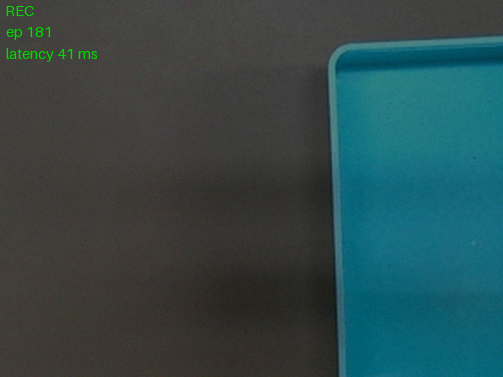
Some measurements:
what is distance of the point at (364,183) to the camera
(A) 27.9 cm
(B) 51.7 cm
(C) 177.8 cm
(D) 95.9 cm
(B)
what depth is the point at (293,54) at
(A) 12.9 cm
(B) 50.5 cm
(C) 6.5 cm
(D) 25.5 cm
(B)
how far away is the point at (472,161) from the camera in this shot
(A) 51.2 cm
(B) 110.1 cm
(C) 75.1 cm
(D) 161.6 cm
(A)
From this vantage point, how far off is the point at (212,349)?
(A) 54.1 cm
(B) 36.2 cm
(A)
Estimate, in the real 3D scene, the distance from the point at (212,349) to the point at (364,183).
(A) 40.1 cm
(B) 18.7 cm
(B)
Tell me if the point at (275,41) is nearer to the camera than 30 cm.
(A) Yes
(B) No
(B)
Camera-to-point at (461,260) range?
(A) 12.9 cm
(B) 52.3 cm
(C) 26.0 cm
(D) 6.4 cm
(B)
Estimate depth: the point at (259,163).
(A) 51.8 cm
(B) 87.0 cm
(A)
